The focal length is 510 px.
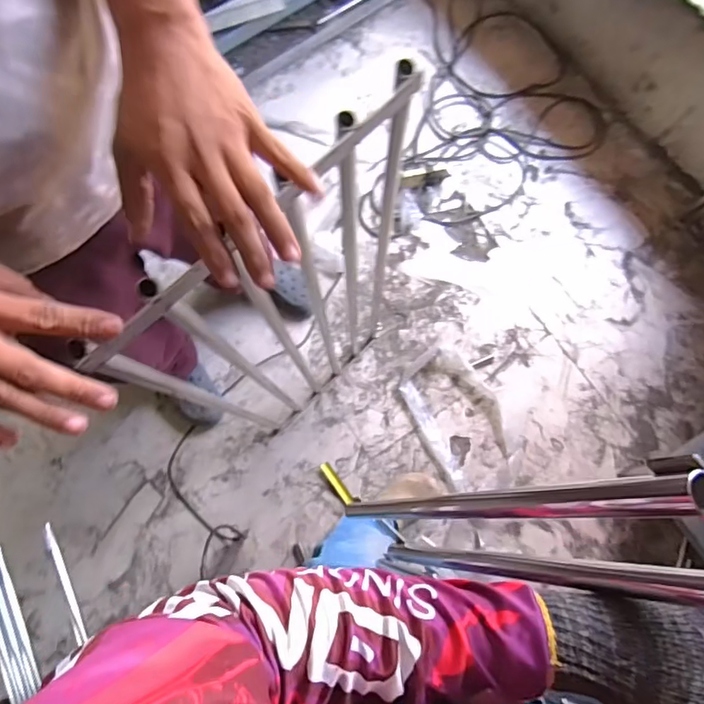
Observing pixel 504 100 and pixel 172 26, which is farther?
pixel 504 100

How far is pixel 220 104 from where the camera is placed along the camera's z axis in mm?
362

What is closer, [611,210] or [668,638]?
[668,638]

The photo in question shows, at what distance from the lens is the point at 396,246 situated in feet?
4.74

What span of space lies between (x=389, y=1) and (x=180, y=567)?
69.77 inches

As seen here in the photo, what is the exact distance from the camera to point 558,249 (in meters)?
1.45

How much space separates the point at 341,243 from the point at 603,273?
0.73 metres

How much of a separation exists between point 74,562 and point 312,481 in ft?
2.06

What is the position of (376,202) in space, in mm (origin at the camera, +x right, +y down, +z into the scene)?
(71, -439, 1494)

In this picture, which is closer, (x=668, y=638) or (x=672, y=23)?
(x=668, y=638)

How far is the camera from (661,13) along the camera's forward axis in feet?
4.07

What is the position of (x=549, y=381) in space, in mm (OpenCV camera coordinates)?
(527, 78, 1374)

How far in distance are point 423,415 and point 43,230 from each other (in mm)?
1052

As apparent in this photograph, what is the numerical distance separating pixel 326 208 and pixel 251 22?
52.8 centimetres

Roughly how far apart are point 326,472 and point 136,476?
19.74 inches

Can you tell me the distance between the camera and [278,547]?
1.30m

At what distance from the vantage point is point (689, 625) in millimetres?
290

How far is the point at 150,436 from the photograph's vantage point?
136.5 centimetres

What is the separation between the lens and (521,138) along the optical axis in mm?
1500

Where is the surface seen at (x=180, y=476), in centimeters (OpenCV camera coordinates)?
(-45.1, 32.6, 133.8)

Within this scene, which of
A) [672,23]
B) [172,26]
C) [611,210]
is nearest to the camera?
[172,26]

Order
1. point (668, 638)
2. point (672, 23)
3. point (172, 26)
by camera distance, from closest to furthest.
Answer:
1. point (668, 638)
2. point (172, 26)
3. point (672, 23)

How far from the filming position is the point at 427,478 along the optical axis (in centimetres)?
130.5
